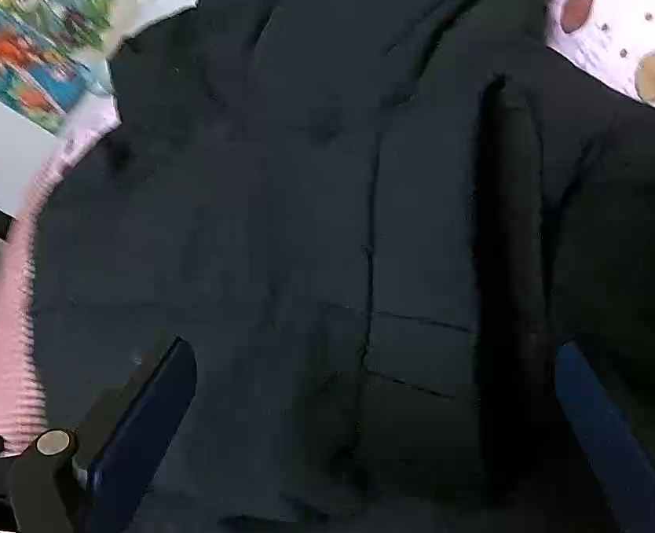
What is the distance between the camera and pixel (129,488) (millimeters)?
approximately 78 mm
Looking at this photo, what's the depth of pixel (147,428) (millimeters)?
approximately 88 mm
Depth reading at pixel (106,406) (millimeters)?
approximately 86 mm
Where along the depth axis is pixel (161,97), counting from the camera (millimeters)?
approximately 368 mm
